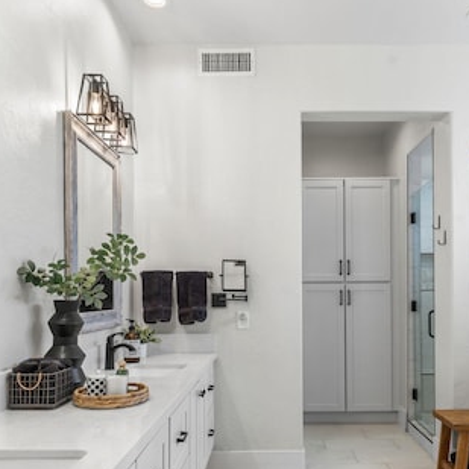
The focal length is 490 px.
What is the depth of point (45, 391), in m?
1.658
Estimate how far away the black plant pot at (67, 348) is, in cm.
186.2
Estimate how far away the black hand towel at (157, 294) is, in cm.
320.5
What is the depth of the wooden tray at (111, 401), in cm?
166.3
